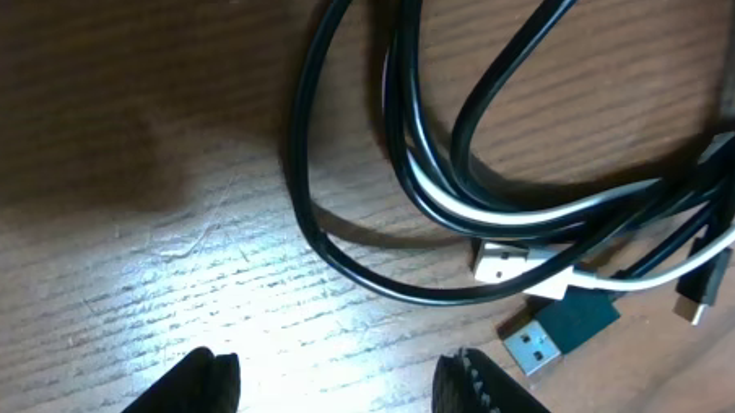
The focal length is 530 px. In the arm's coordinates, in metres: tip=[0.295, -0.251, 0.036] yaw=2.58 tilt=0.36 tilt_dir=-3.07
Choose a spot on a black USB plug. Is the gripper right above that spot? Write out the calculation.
Black USB plug: at (566, 322)
Spot straight below the gripper: (282, 281)
Error right in the picture ~ 0.087 m
Error up in the picture ~ -0.022 m
Picture right, in the arm's axes = (cos(yaw), sin(yaw)) = (cos(2.58), sin(2.58)) = (-0.846, 0.533)
Picture up, in the arm's axes = (-sin(yaw), cos(yaw)) = (-0.533, -0.846)
Move = error right * picture right + error up * picture up = 0.087 * (-0.846, 0.533) + (-0.022) * (-0.533, -0.846) = (-0.062, 0.065) m
New position = tip + move = (0.295, -0.251) + (-0.062, 0.065) = (0.233, -0.186) m
Length of the move = sqrt((-0.062)**2 + 0.065**2) = 0.090 m
Lined up (within 0.02 m)? 0.090 >= 0.02, so no
